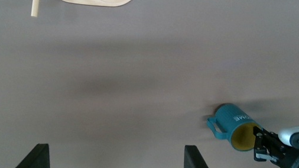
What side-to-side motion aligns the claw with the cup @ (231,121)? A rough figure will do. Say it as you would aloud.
right: twenty-four centimetres

